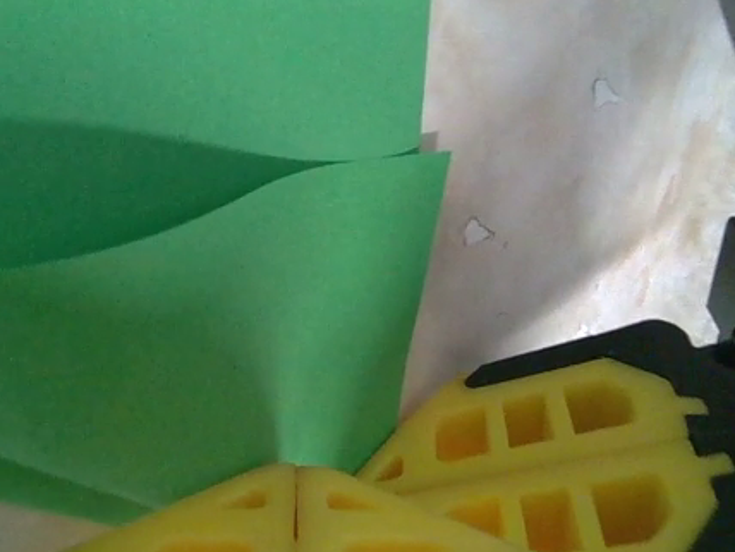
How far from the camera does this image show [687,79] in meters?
0.201

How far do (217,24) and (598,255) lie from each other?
0.144m

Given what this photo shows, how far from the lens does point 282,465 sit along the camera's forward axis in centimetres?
9.0

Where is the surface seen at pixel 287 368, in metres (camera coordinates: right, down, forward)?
(-0.012, 0.014, 0.099)

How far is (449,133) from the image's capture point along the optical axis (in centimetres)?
11.6

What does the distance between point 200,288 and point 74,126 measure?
25mm

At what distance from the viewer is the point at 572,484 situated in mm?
107

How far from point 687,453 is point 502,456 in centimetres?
2.8

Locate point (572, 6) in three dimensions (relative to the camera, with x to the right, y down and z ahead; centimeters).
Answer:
(4.0, -5.3, 13.5)

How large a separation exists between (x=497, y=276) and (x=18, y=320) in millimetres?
105

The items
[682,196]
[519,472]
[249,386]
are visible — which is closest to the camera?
[249,386]

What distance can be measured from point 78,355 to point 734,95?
0.244 meters

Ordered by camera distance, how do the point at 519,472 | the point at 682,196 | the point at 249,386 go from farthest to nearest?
the point at 682,196 > the point at 519,472 > the point at 249,386

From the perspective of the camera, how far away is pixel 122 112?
68 mm

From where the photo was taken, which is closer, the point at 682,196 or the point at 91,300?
the point at 91,300

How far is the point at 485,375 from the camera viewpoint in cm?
13.3

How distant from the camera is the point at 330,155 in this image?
9.5 cm

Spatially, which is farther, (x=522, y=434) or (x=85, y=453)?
(x=522, y=434)

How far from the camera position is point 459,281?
0.136m

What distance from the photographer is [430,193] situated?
116 mm

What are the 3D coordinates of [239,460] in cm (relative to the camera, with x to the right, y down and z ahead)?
(-1.8, 2.6, 9.4)

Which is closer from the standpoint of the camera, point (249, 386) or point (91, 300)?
point (91, 300)
